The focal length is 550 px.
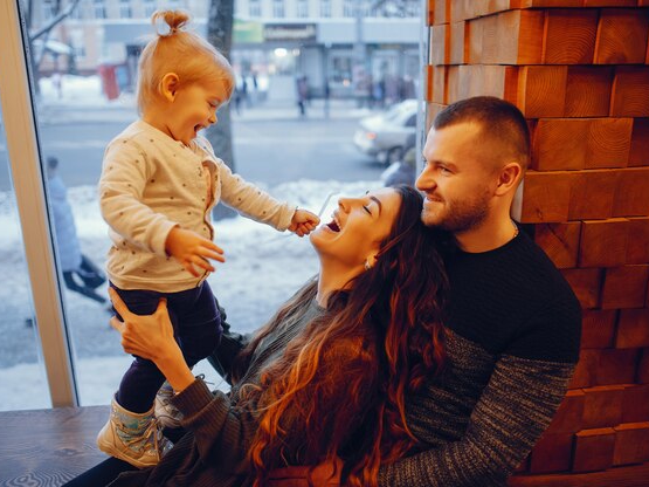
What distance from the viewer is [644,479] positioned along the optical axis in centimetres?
155

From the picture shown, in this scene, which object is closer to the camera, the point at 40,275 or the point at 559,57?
the point at 559,57

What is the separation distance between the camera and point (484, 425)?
115 cm

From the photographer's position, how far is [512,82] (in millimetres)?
1264

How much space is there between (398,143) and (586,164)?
1413 millimetres

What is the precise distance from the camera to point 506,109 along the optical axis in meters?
1.14

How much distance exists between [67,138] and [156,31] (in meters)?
1.30

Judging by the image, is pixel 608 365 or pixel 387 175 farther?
pixel 387 175

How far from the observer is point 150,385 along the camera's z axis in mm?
1362

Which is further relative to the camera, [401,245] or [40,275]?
[40,275]

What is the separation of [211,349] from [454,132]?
86 cm

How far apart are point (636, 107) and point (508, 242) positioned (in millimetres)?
461

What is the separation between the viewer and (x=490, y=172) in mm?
1154

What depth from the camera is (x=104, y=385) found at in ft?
8.22

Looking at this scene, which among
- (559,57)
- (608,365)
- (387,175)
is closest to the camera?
(559,57)

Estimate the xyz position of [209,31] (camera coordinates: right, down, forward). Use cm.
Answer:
(-43, -80, 207)

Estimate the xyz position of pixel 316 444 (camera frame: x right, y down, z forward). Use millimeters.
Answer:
(-19, 460, 1264)

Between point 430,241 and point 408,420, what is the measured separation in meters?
0.43

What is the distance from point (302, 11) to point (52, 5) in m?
0.91

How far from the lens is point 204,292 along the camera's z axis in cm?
146

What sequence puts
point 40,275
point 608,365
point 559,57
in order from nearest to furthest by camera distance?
point 559,57 → point 608,365 → point 40,275

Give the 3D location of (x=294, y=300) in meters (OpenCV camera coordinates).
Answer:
(-0.09, 0.17, 1.63)

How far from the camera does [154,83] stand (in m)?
1.22
